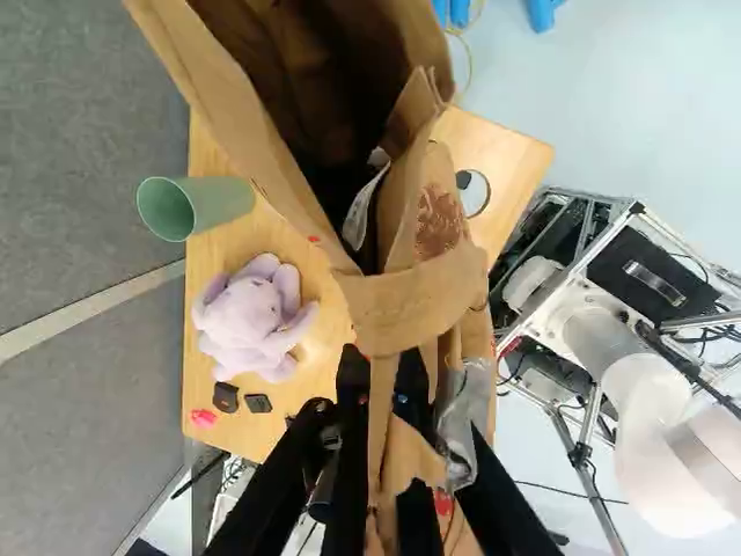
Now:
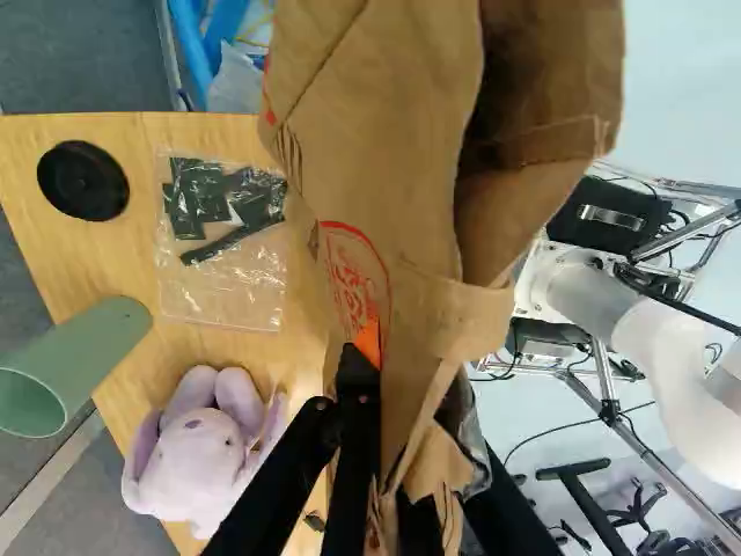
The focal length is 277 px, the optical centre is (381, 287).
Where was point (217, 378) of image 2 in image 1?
[278, 268]
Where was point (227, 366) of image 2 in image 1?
[288, 263]
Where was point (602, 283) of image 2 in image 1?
[618, 331]
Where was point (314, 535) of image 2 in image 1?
hidden
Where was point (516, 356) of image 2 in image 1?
[515, 378]
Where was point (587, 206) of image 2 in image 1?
[636, 264]
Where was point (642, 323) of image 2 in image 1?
[635, 369]
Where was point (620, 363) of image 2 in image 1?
[611, 428]
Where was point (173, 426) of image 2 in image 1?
[242, 280]
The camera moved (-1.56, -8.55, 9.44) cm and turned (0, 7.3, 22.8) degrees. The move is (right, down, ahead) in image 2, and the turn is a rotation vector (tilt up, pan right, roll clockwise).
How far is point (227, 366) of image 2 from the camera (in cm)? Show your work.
Match in image 1: (288, 263)
Lens distortion: small
Corrected for the turn = (288, 263) rotated by (0, -7.3, -22.8) degrees = (245, 309)
Disparity in y = 309 - 366 = -57 px
Pixels from centre = 309 - 287 = 22 px
Depth = (focal length · move down - pixels from centre · move ahead) / disparity = (277 · (-8.55) - 22 · 9.44) / (-57) = (-2368.35 - 207.68) / (-57) = -2576.03 / (-57) = 45.2 cm
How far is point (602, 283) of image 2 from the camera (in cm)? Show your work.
Match in image 1: (618, 331)
Lens distortion: small
Corrected for the turn = (618, 331) rotated by (0, -7.3, -22.8) degrees = (562, 247)
Disparity in x = 562 - 602 = -40 px
Pixels from centre = 562 - 381 = 181 px
Depth = (focal length · move right - pixels from centre · move ahead) / disparity = (277 · (-1.56) - 181 · 9.44) / (-40) = (-432.12 - 1708.64) / (-40) = -2140.76 / (-40) = 53.5 cm
